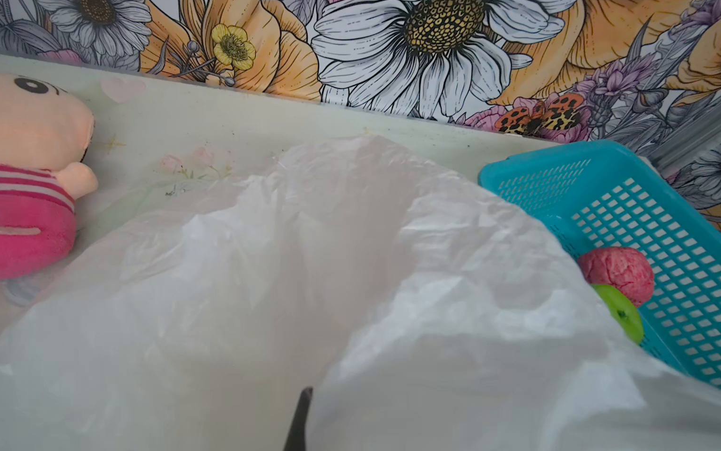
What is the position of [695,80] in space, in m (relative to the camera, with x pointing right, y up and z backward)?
(0.546, 0.222, -0.600)

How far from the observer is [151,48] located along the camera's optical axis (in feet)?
1.340

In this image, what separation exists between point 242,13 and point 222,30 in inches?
1.39

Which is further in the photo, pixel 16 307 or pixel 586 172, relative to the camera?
pixel 586 172

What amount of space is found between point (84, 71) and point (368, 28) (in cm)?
38.2

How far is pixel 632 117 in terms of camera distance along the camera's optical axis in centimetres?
65.2

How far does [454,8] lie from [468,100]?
153 mm

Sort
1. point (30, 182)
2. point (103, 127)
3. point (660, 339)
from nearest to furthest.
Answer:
1. point (30, 182)
2. point (103, 127)
3. point (660, 339)

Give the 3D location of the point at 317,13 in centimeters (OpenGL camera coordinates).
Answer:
(-5.8, 25.9, -41.4)

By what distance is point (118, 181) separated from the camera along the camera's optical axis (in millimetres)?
313

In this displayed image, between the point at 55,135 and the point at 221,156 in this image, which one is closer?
the point at 55,135

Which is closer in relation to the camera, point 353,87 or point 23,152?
point 23,152

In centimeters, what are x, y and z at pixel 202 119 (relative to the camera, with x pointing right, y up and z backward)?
(-21.0, 13.1, -39.9)

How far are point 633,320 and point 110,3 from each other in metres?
0.672

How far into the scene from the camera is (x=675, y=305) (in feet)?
1.413

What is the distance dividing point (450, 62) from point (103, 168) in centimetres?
48.2

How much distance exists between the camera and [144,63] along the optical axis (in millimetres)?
421

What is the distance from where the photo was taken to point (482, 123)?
0.609 m

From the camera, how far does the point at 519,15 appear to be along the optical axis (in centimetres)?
46.2

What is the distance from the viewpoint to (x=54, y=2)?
347 mm

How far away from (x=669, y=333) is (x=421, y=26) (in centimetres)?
47.6

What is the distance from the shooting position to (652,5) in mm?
483

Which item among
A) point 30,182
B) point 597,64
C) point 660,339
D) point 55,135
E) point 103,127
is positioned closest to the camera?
point 30,182
